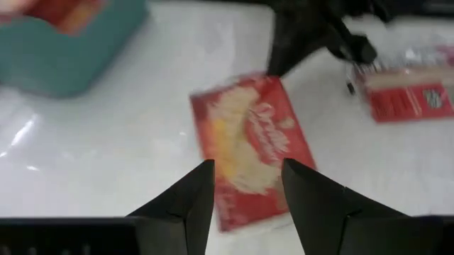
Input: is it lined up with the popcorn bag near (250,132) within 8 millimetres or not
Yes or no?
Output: no
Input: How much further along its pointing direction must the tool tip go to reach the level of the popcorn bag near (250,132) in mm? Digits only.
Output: 98
